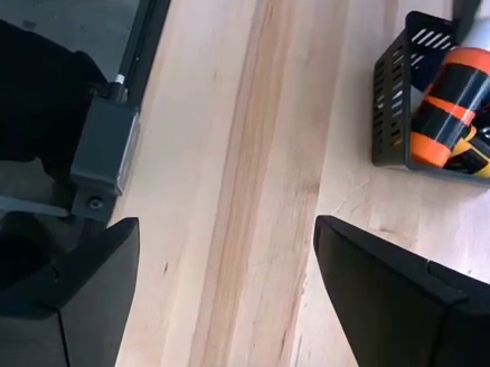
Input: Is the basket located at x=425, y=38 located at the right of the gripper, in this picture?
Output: yep
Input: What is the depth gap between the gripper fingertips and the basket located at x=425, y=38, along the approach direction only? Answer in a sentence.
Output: To be level with the basket located at x=425, y=38, the gripper must still advance 0.186 m.
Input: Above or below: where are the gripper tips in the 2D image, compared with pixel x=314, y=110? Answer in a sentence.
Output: In the 2D image, the gripper tips are below pixel x=314, y=110.
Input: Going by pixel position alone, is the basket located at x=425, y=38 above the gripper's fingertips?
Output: Yep.
